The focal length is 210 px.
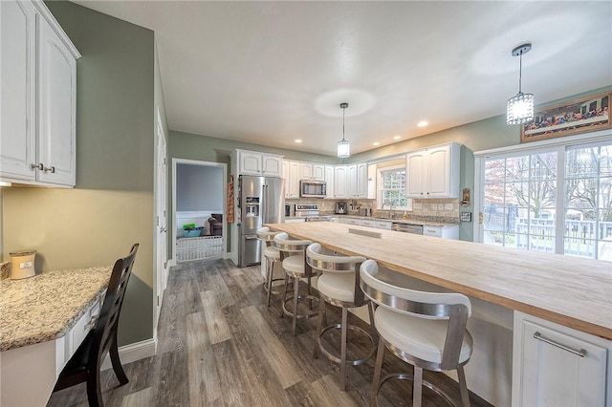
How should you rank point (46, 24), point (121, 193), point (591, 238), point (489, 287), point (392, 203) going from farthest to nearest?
1. point (392, 203)
2. point (591, 238)
3. point (121, 193)
4. point (46, 24)
5. point (489, 287)

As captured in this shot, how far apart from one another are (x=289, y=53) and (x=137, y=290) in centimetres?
236

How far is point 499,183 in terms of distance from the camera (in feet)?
10.8

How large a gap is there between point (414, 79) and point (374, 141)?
247 cm

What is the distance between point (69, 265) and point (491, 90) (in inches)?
168

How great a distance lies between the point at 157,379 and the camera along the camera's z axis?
1506 mm

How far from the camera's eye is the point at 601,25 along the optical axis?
1.56 m

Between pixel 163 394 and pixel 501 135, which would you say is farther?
pixel 501 135

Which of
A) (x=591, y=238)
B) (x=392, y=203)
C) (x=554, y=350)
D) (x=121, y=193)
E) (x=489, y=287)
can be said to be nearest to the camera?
(x=554, y=350)

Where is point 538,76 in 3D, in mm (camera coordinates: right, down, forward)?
(2400, -1306, 2199)

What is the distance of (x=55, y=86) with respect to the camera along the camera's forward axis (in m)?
1.27

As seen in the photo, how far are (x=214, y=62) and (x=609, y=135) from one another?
428cm

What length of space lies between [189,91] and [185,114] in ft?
2.51

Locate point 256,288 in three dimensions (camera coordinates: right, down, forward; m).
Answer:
(-0.72, 1.23, 3.10)

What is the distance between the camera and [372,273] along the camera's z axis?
1269 mm

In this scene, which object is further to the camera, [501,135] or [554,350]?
[501,135]

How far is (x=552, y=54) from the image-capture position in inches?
73.2

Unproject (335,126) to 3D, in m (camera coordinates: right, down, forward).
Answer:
(0.51, -1.36, 3.76)

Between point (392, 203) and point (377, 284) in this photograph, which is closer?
point (377, 284)

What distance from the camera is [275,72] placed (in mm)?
2189

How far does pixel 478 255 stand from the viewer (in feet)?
4.77

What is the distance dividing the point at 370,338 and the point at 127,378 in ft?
5.98

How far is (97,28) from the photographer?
1543 millimetres
